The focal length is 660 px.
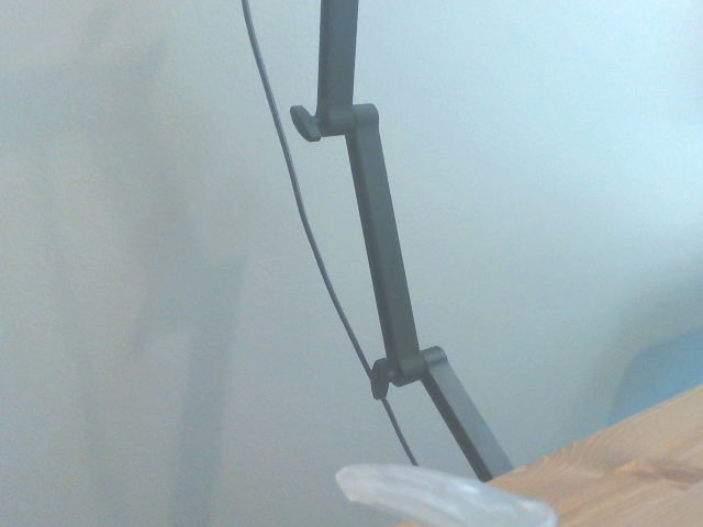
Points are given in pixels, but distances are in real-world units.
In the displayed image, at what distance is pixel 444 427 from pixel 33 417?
49.9cm

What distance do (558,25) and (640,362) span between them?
1.856 ft

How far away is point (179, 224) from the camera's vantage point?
0.662m

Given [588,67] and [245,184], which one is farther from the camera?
[588,67]

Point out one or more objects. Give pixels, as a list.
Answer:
- cap (441, 500)

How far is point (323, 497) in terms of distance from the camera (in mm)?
792

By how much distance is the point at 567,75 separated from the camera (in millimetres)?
892

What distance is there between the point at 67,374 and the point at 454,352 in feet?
1.579

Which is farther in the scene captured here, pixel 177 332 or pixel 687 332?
pixel 687 332

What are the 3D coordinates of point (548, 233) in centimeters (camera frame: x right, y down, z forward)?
(28.1, -5.4, 93.5)

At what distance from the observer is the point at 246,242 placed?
702 millimetres

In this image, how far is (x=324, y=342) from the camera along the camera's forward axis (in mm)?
766

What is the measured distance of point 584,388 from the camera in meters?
1.043

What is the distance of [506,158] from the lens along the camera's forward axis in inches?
34.15

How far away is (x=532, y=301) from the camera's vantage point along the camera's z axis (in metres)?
0.946

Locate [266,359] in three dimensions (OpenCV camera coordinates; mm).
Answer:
(-90, 97, 728)

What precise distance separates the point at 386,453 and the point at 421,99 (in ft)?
1.434

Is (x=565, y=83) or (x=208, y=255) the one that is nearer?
(x=208, y=255)
